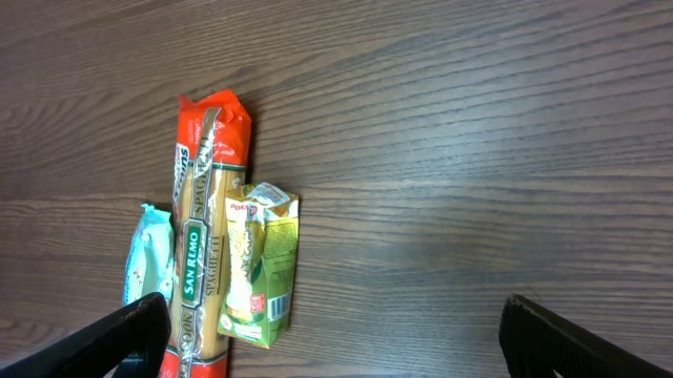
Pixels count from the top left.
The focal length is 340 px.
1. how far is the green packet located at column 263, row 208 off the gripper centerline, left or right, in millimetres?
I'd say 59 mm left.
2. Estimate depth: the green packet located at column 263, row 208. I need it in millimetres.
Roughly 283 mm.
